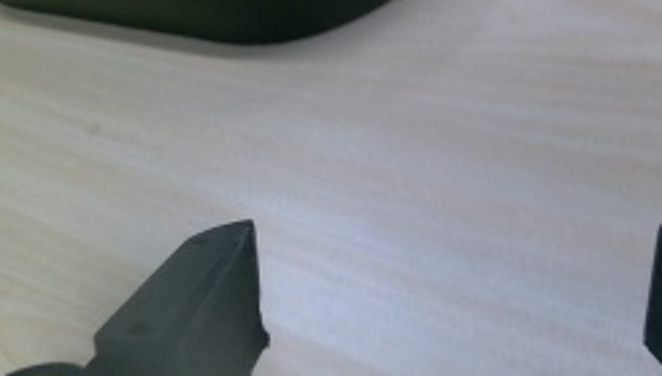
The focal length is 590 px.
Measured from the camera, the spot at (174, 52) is 25.9 cm away.
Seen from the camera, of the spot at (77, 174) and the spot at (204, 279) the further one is the spot at (77, 174).
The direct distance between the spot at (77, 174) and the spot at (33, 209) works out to 2.1 cm.
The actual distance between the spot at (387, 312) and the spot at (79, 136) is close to 15.8 cm.
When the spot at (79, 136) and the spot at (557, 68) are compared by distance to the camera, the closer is the spot at (557, 68).
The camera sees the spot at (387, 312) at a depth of 16.4 cm.
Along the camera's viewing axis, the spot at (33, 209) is 24.1 cm out.
